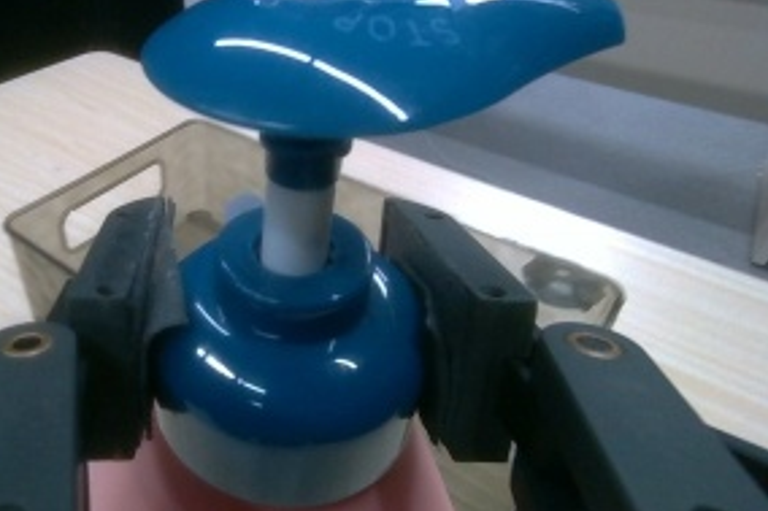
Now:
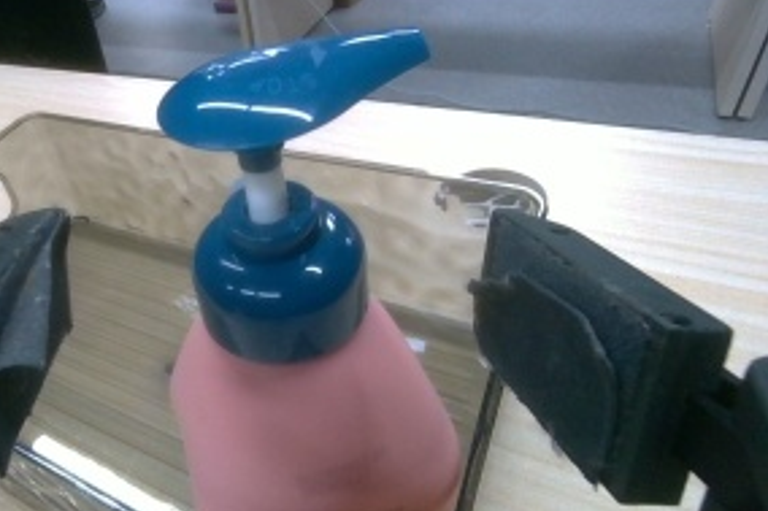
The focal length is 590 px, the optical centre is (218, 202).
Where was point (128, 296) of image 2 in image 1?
hidden
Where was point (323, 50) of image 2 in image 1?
moved
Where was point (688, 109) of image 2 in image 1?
[723, 249]
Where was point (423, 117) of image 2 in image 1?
[505, 200]
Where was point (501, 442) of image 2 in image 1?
hidden
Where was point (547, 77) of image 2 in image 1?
[593, 184]
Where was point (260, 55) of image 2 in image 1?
moved
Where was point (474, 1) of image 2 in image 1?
[537, 95]
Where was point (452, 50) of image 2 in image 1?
[508, 136]
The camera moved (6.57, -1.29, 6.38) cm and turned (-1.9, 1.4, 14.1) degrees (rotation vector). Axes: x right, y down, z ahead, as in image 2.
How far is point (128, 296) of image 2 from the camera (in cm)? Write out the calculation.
Same point in image 1: hidden, so can't triangulate
Depth ≈ 31.2 cm
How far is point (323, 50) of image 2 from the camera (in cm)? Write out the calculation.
Same point in image 1: it moved, so can't triangulate
Depth ≈ 10.1 cm
